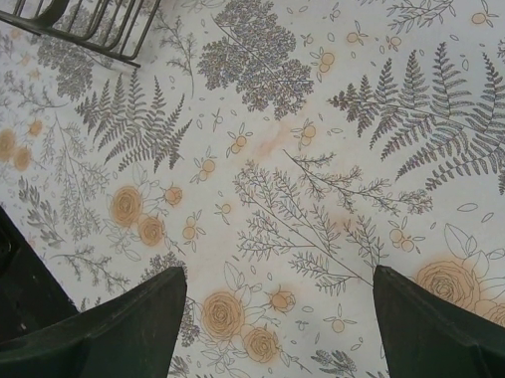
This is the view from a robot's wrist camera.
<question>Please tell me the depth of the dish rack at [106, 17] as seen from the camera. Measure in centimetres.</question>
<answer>41.4 cm, roughly.</answer>
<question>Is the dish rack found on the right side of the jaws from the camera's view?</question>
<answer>No.</answer>
